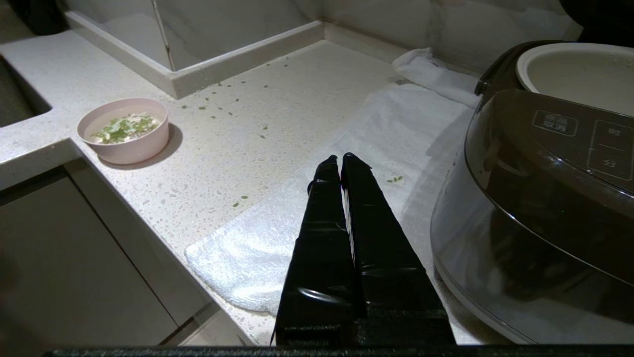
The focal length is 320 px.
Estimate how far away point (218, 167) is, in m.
0.462
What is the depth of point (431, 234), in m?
0.309
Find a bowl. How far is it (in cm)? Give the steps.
Position in the image: (126, 152)
Opposite edges: (82, 139), (168, 124)
Size in pixels = sqrt((168 - 82)^2 + (139 - 124)^2) = 87 px
Physical size: about 12.0 cm
Distance from the camera = focal length * physical size / size in pixels = 320 * 12.0 / 87 = 44.1 cm
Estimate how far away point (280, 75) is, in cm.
66.5
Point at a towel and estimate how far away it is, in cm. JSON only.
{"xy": [403, 132], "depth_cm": 51.9}
